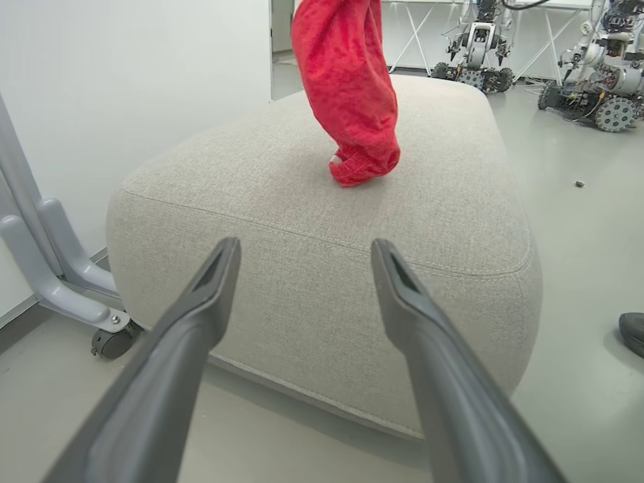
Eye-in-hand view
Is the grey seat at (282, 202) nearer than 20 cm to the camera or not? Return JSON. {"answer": false}
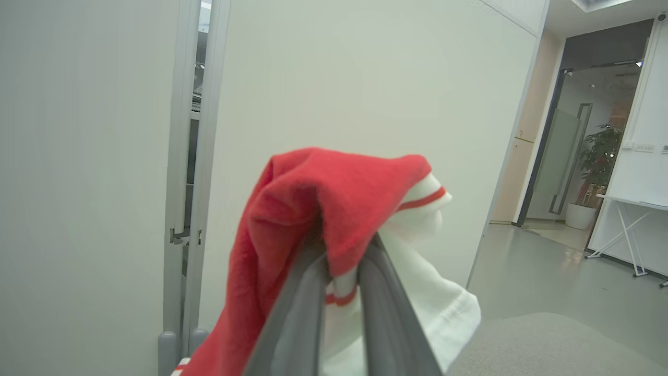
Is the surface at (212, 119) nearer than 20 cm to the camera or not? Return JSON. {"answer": false}
